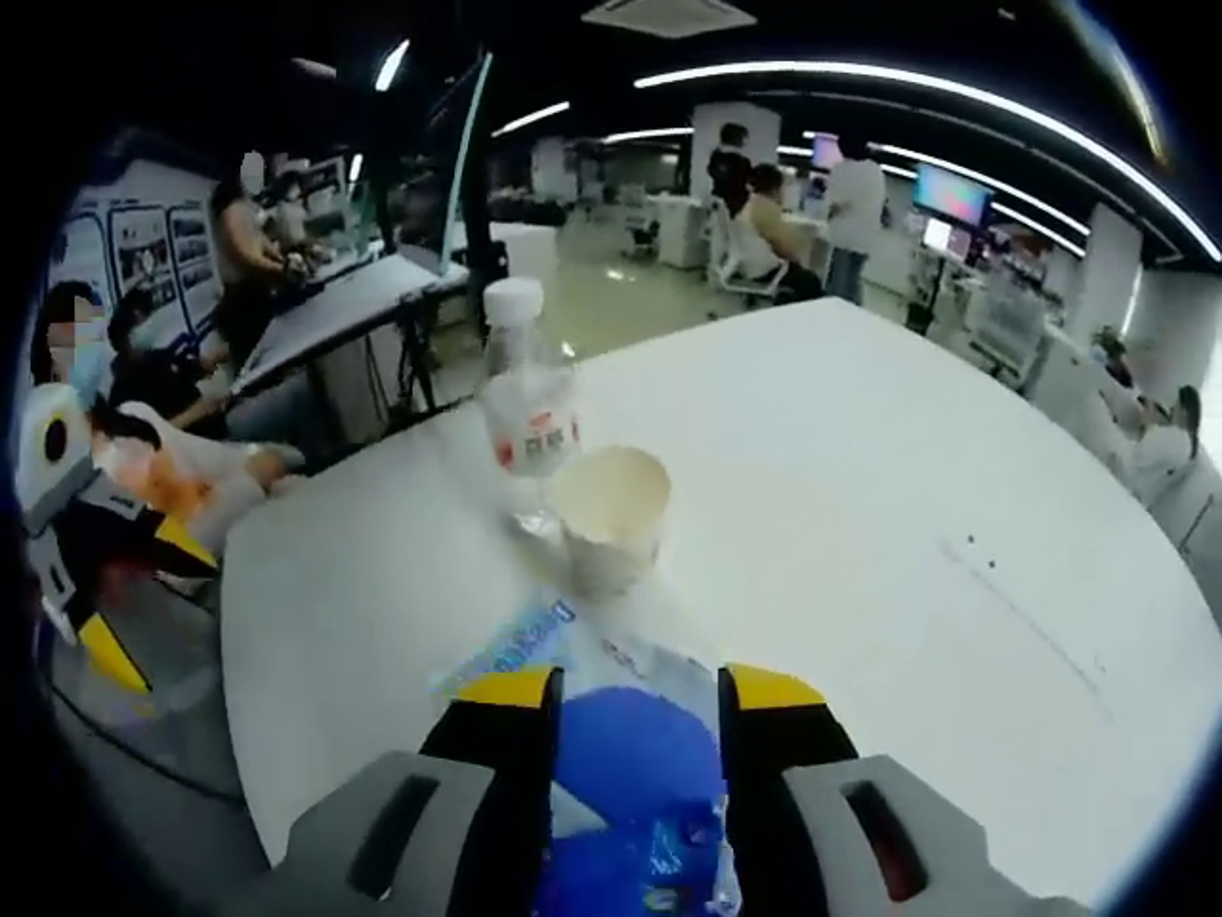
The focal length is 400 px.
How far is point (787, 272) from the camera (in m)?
2.106
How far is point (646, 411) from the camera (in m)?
0.418
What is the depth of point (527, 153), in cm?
359.2
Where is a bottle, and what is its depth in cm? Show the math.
Position in the image: (527, 396)
Opposite edges: (484, 410), (574, 401)
Size in pixels = √((574 − 484)² + (410 − 401)²) = 90 px
Real size ≈ 5.3 cm
Depth = focal length × real size / size in pixels = 400 × 5.3 / 90 = 23.6 cm
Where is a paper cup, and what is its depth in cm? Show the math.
Position in the image: (608, 497)
Opposite edges: (564, 535), (667, 504)
Size in pixels = √((667 − 564)² + (535 − 504)²) = 108 px
Real size ≈ 5.5 cm
Depth = focal length × real size / size in pixels = 400 × 5.5 / 108 = 20.4 cm
